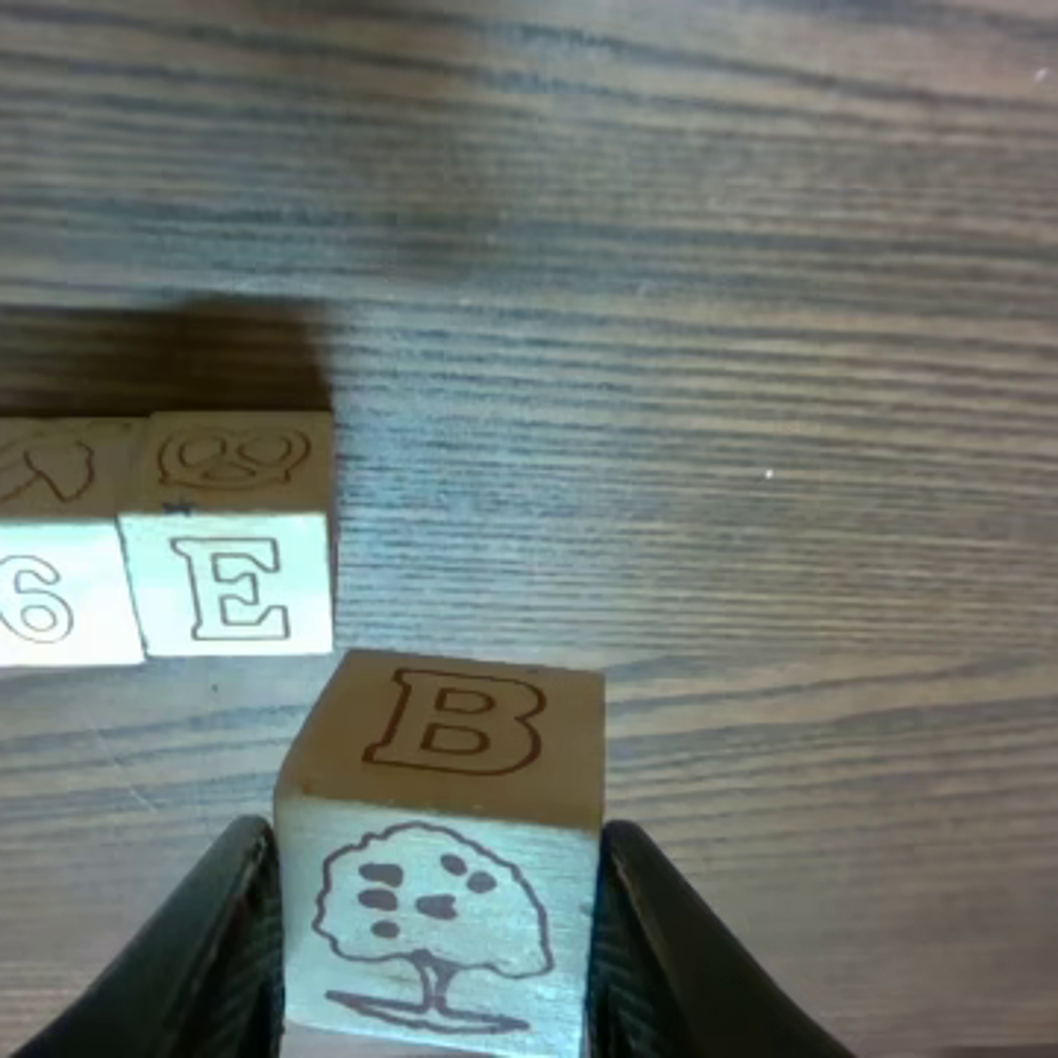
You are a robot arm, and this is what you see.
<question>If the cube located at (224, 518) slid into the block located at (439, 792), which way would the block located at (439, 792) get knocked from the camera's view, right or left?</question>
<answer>right</answer>
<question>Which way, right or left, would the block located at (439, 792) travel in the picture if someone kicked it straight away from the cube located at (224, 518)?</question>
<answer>right</answer>
